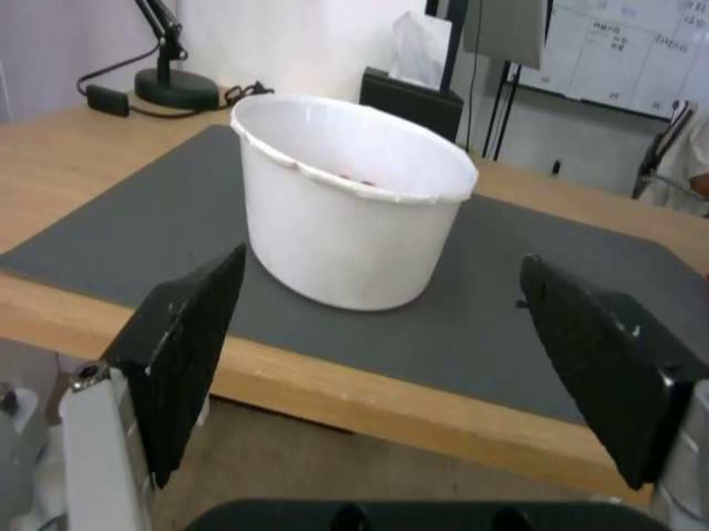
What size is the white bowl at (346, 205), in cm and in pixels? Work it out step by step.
Physical size: about 17.9 cm
Edge pixels: (242, 167), (445, 242)
Size in pixels = sqrt((445 - 242)^2 + (242 - 167)^2) = 216 px
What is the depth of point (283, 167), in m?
0.26
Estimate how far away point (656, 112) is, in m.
2.59
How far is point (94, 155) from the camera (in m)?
0.43
